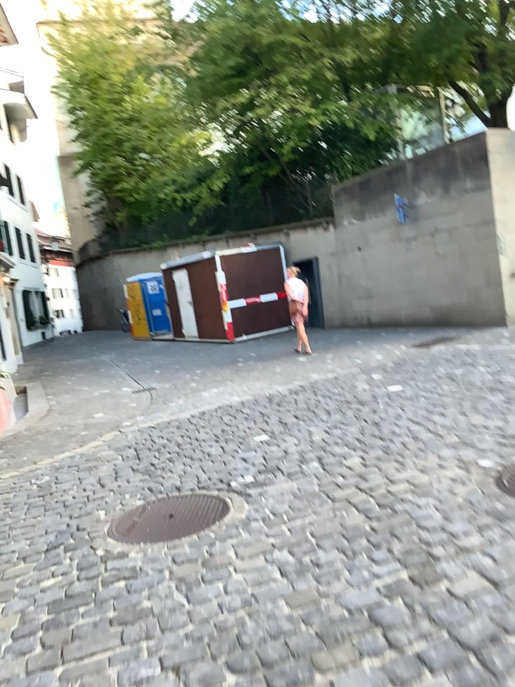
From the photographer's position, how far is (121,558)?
9.50ft

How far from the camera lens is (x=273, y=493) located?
138 inches

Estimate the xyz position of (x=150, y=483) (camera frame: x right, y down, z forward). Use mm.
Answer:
(-766, 1061, 4094)

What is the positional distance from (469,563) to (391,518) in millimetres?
576

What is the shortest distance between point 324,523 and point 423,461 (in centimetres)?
104

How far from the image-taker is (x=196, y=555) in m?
2.80

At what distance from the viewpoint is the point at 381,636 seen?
6.49 feet

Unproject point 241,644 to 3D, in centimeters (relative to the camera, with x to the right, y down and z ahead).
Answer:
(-5, 111, 204)

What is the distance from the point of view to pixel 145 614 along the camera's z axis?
2.34 metres

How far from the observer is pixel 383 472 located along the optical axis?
142 inches

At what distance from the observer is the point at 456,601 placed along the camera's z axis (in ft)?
6.92

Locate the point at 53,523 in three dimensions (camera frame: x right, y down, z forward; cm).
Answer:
(-128, 119, 359)

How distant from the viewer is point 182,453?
476cm

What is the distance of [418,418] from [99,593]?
119 inches

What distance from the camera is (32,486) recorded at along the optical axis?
14.7 ft
